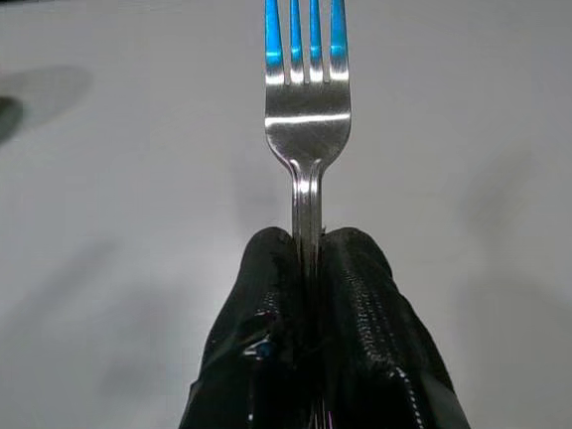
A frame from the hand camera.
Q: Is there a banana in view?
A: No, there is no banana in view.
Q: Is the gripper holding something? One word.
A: Yes
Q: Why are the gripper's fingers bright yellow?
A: They're black, not yellow.
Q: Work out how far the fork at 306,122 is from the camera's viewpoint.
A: 0.112 meters
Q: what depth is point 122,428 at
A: 0.153 meters
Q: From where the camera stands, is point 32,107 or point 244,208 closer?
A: Point 244,208
